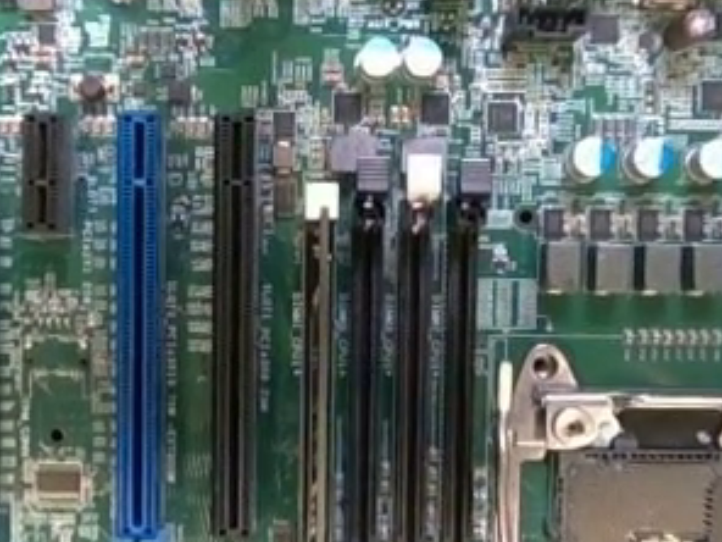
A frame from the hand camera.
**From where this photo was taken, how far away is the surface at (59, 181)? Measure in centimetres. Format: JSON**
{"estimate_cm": 19.9}

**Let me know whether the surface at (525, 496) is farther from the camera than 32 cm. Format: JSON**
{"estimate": false}

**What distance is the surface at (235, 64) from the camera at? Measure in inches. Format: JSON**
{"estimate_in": 8.2}

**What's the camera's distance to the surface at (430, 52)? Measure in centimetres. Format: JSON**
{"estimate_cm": 20.5}

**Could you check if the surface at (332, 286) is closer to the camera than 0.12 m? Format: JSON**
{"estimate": false}

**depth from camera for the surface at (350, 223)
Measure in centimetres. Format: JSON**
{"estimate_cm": 20.7}

